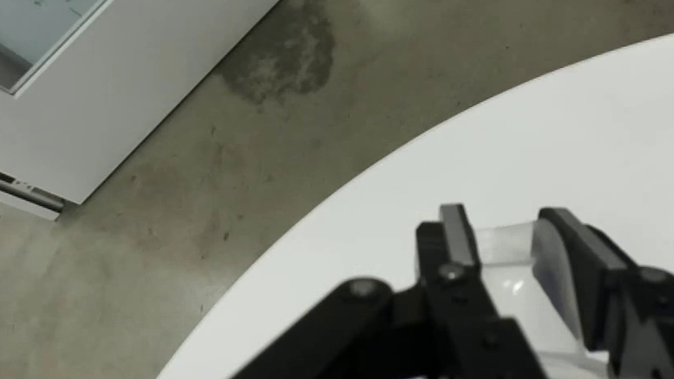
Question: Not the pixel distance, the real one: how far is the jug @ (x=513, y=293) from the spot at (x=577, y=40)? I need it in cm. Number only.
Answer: 109.3

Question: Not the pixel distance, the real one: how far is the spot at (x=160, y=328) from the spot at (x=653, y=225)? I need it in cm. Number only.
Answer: 124.3

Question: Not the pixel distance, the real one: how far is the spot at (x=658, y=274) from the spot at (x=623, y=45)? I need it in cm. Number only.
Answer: 109.6

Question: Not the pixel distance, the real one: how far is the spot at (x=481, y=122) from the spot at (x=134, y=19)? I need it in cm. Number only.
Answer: 124.5

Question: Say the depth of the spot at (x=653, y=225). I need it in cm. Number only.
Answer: 29.6

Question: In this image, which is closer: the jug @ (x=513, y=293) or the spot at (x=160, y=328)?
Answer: jug @ (x=513, y=293)

